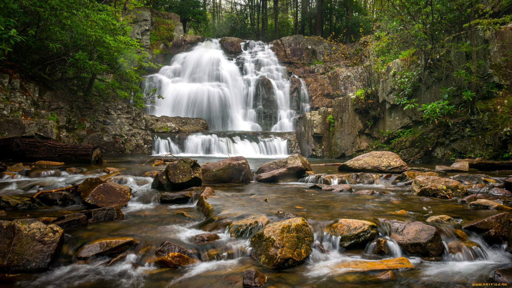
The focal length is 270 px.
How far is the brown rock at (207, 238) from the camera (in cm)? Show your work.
Edge pixels: (194, 240), (219, 237)
True size ≈ 34.9 cm
Apparent size = sqrt((219 - 194)^2 + (240 - 237)^2) = 25 px
Distance from the camera = focal length * true size / apparent size = 270 * 34.9 / 25 = 376.9 cm
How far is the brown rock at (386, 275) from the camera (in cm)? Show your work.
Edge pixels: (374, 277), (395, 275)
True size ≈ 21.5 cm
Apparent size = sqrt((395 - 374)^2 + (277 - 275)^2) = 21 px
Distance from the camera = focal length * true size / apparent size = 270 * 21.5 / 21 = 276.4 cm
